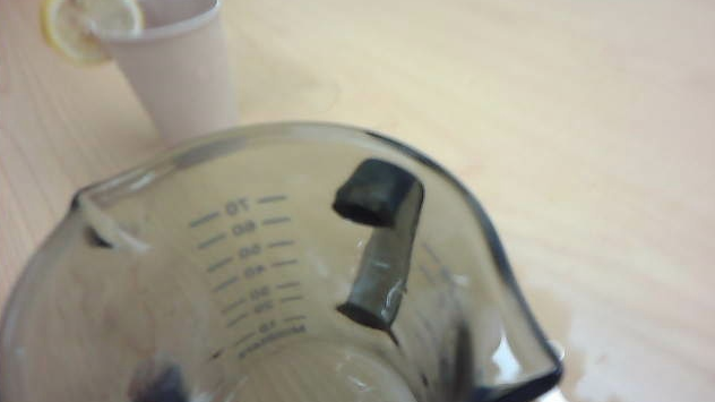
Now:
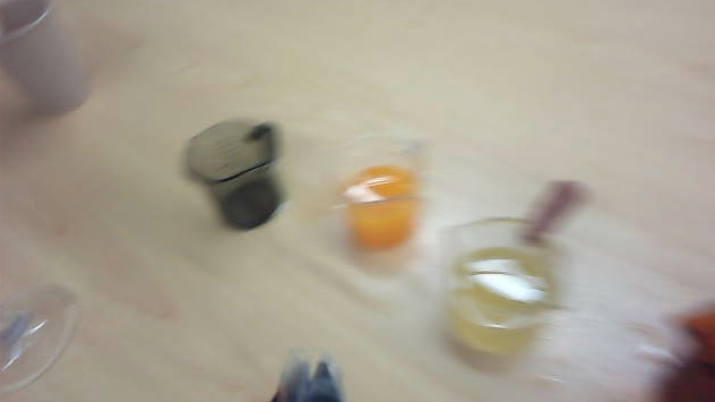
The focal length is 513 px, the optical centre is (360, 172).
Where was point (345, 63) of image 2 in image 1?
[635, 172]
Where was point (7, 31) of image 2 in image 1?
[148, 26]
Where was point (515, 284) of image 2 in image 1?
out of view
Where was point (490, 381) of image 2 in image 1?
out of view
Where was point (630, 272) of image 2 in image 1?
out of view
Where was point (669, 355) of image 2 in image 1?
out of view
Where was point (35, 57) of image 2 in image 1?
[176, 72]
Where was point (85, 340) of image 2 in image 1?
out of view
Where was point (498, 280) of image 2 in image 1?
out of view
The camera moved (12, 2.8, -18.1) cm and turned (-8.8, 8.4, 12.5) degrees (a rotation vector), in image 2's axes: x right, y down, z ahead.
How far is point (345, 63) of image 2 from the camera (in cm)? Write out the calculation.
Match in image 1: (635, 172)
Lens distortion: small
Without the rotation = (635, 172) rotated by (8.8, -8.4, -12.5) degrees = (535, 46)
Shift in x = 535 - 345 = 190 px
Pixels from centre = 535 - 360 = 175 px
Depth = (focal length * move right - pixels from centre * move ahead) / shift = (513 * 12 - 175 * (-18.1)) / 190 = (6156 - (-3167.5)) / 190 = 9323.5 / 190 = 49.1 cm
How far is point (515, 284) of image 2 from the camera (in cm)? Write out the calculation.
Match in image 1: out of view, so can't triangulate
Depth by eye ≈ 31.5 cm
